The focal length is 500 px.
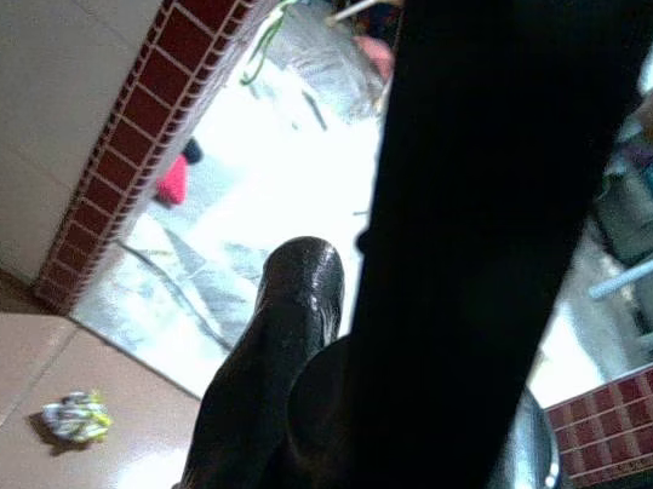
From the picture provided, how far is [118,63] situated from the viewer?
0.526 metres

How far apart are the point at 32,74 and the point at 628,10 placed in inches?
25.94

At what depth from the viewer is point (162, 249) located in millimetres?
1012

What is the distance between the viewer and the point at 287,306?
0.263ft

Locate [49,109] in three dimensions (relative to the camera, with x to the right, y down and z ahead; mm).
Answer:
(-332, -161, 583)

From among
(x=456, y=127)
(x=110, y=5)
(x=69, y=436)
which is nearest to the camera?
(x=456, y=127)

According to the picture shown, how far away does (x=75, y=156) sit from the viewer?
0.617 meters

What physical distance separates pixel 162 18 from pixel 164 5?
0.013 m

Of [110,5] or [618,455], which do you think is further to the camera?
[618,455]

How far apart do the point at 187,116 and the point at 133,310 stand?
47.6 centimetres

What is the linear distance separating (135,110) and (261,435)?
55.8cm

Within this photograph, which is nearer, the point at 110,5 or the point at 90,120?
the point at 110,5

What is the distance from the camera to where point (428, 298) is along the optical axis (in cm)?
4.8

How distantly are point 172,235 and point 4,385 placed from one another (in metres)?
0.431

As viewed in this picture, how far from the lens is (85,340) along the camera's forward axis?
0.818 m

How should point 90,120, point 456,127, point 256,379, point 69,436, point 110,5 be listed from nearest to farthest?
point 456,127 < point 256,379 < point 110,5 < point 90,120 < point 69,436

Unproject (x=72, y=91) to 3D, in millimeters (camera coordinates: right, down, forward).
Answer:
(-292, -176, 560)

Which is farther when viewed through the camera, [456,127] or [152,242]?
[152,242]

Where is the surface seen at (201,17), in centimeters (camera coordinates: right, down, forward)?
(-12.0, -21.9, 47.6)

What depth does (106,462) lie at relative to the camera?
0.739 meters

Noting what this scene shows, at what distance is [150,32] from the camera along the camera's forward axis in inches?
19.50

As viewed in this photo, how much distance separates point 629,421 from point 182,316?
2.737ft

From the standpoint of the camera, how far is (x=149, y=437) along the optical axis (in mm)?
798
